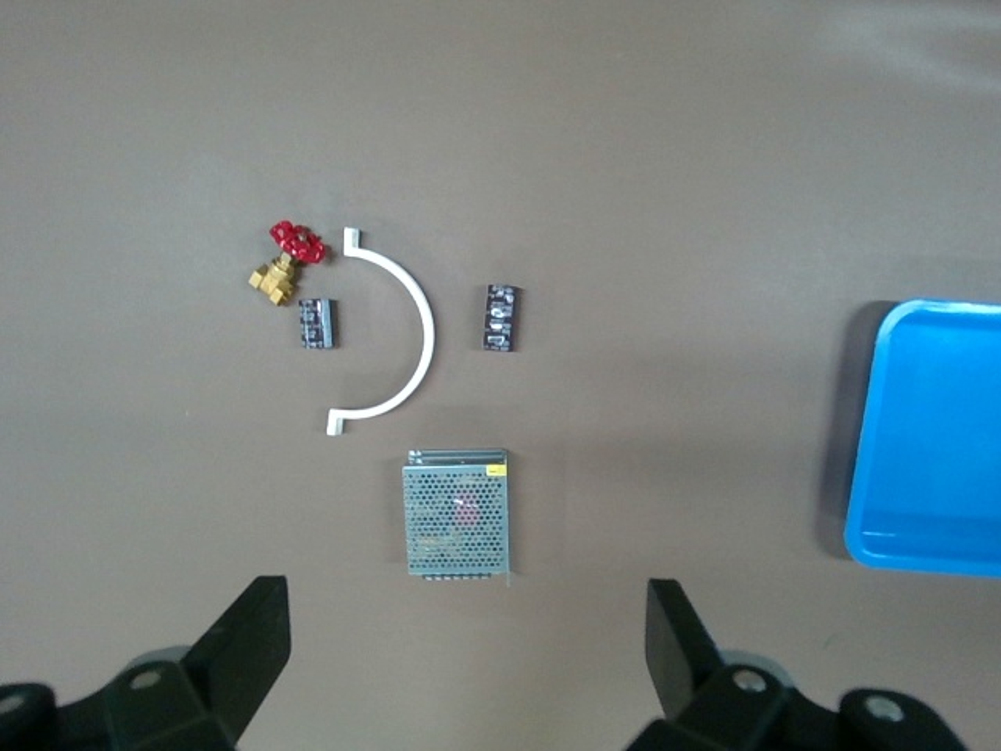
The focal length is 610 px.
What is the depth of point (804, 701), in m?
0.11
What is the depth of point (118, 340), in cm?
59.8
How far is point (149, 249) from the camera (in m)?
0.58
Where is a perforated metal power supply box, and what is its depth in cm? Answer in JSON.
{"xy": [454, 485], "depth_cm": 57.6}
